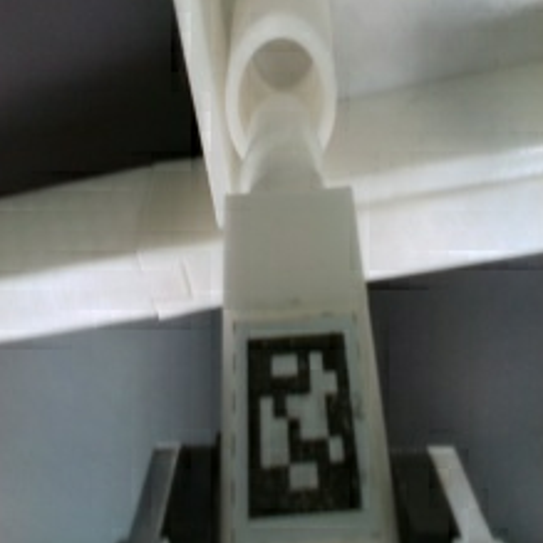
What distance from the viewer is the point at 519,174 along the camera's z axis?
0.126 meters

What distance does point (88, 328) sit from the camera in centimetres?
21.5

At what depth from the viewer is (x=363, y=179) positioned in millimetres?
131

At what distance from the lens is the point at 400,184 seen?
0.131 m

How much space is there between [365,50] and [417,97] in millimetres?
22

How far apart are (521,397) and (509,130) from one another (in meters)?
0.148

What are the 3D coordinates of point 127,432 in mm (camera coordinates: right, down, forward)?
(-94, 59, 259)

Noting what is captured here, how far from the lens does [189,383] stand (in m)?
0.233

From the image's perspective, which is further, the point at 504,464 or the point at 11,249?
the point at 504,464

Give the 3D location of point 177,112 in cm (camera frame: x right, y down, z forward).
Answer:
(-3.7, -3.5, 15.3)

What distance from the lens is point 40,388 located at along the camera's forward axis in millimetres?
239

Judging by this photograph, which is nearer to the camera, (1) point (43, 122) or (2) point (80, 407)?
(1) point (43, 122)

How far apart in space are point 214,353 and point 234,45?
0.123 metres

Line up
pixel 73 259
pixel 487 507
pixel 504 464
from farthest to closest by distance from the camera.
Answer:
pixel 487 507, pixel 504 464, pixel 73 259

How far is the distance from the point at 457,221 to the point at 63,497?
29.8cm

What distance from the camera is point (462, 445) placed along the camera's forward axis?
26.0cm

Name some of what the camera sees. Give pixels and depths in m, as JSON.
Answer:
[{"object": "round corner socket", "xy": [286, 80], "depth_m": 0.128}]

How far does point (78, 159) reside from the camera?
16.3cm
